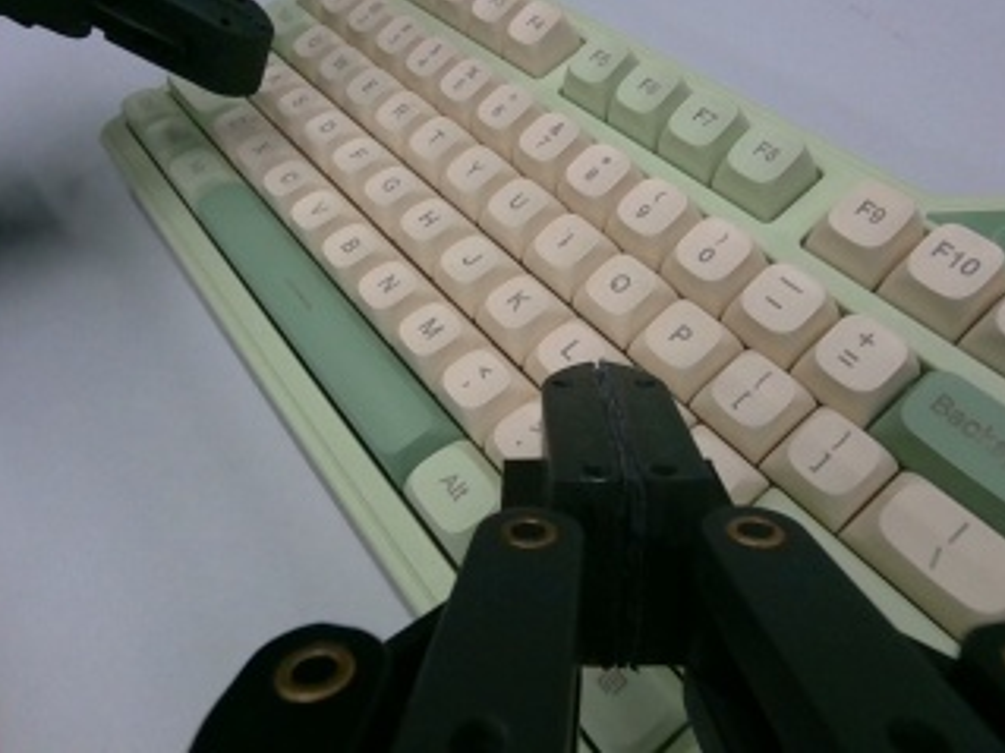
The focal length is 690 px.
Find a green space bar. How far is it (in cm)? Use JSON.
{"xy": [401, 423], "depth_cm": 14.8}
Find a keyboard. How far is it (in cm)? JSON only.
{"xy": [489, 206], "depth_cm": 17.3}
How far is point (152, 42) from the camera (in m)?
0.178
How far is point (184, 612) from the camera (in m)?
0.164
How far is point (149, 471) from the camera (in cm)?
18.7
